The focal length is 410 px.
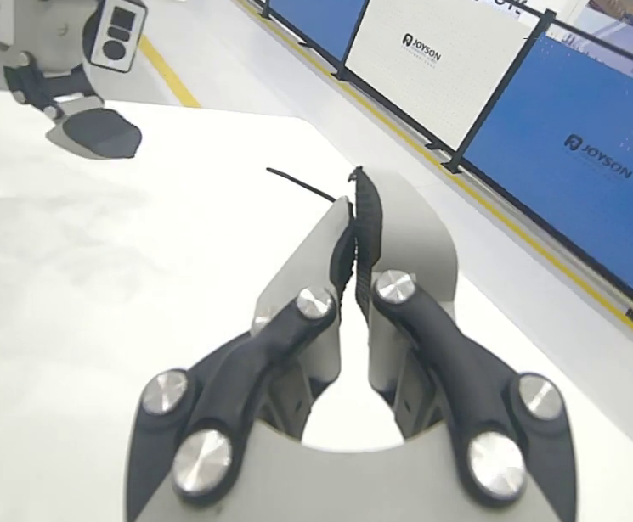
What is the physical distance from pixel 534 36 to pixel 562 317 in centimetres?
157.1

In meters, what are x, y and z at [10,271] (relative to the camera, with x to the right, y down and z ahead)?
(-0.258, 0.005, 0.364)

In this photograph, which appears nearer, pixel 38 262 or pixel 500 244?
pixel 38 262

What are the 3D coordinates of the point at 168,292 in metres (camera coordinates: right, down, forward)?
(-0.139, 0.027, 0.402)

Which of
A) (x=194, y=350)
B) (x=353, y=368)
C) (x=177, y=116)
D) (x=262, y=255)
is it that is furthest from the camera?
(x=177, y=116)

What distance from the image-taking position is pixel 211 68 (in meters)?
2.340

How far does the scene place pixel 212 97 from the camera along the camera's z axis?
2.096 m

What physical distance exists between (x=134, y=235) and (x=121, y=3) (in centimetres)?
22.7

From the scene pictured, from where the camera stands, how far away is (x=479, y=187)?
7.916 feet

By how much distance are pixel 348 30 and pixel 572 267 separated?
242.9 cm

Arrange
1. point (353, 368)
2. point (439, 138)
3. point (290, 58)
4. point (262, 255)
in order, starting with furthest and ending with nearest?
point (290, 58), point (439, 138), point (262, 255), point (353, 368)

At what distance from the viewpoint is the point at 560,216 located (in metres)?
2.109

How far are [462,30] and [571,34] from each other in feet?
2.141

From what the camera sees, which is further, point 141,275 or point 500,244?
point 500,244

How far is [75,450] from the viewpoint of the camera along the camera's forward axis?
295 millimetres

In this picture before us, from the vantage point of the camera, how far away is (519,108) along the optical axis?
2097 mm

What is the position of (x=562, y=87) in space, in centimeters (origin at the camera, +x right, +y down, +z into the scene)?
(141.1, -97.9, 189.4)

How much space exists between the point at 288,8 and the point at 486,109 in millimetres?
2244

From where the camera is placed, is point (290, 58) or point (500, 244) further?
point (290, 58)

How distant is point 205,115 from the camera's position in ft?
2.184

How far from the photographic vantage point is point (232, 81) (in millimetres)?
2326

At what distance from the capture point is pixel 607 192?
1.891 meters

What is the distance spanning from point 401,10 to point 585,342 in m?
2.418
